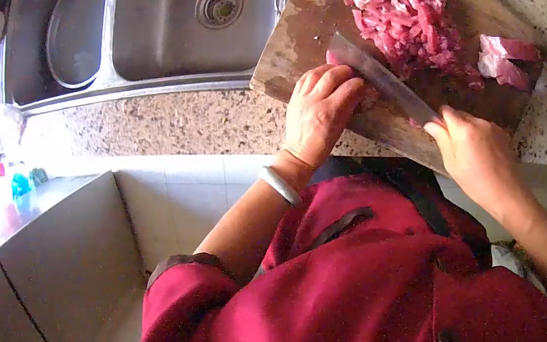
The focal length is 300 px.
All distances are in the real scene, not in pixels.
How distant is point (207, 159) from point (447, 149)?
3.649ft

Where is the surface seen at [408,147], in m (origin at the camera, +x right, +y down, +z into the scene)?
(0.179, -0.033, 0.373)

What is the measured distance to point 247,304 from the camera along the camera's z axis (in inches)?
8.19

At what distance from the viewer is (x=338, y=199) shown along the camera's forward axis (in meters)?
0.400

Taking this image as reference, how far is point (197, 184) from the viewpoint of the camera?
1383 millimetres

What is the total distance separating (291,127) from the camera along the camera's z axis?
37.1 centimetres

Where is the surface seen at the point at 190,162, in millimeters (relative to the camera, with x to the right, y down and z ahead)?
(-358, -40, 1265)

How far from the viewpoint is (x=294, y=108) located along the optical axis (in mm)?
360

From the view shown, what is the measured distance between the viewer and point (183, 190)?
140.0cm

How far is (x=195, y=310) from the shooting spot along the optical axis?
21.6cm

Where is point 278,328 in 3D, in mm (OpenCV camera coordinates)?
(-1, 99, 174)

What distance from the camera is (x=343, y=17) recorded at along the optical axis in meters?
0.338

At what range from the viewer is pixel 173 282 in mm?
275
